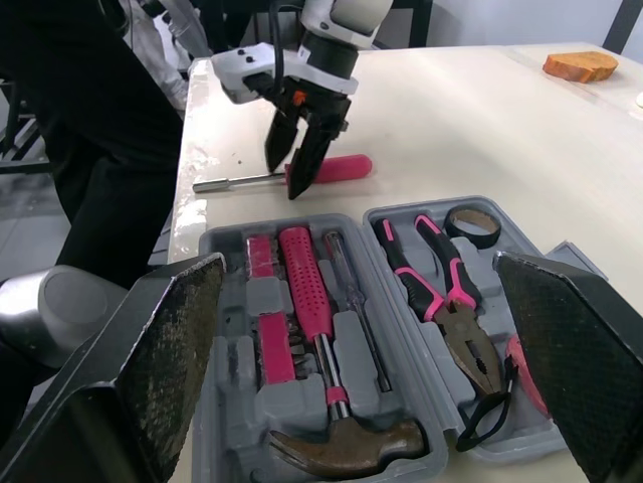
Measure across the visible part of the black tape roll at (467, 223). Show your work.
Physical span ≈ 4.2 cm
Edge pixels: (447, 214), (498, 236)
Span in the image = √((498 - 447)² + (236 - 214)²) = 56 px
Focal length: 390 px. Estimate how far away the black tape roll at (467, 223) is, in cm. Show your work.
Depth = focal length · physical span / span in the image = 390 · 4.2 / 56 = 29.2 cm
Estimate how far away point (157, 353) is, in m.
0.06
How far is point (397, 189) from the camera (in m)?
0.37
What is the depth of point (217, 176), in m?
0.40
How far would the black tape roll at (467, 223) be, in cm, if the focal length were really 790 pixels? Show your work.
Depth = focal length · physical span / span in the image = 790 · 4.2 / 56 = 59.2 cm
